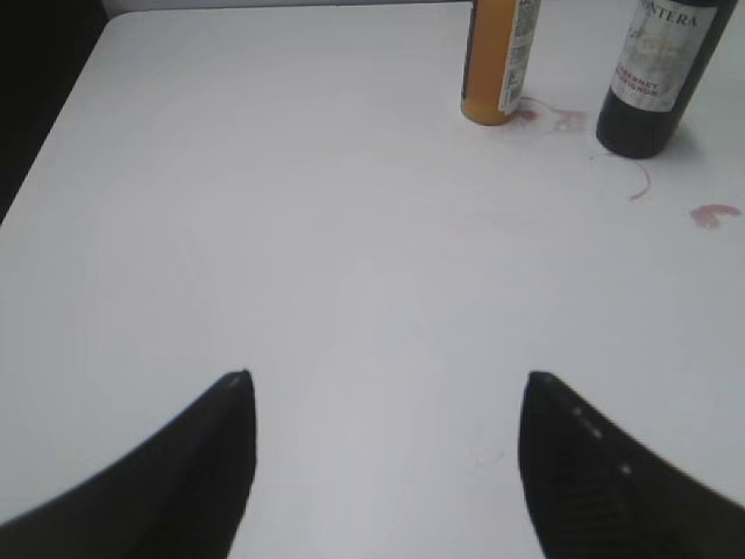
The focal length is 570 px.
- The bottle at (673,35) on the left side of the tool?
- No.
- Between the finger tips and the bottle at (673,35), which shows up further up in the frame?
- The bottle at (673,35).
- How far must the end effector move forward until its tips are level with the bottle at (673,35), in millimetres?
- About 312 mm.
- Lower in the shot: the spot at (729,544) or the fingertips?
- The spot at (729,544).
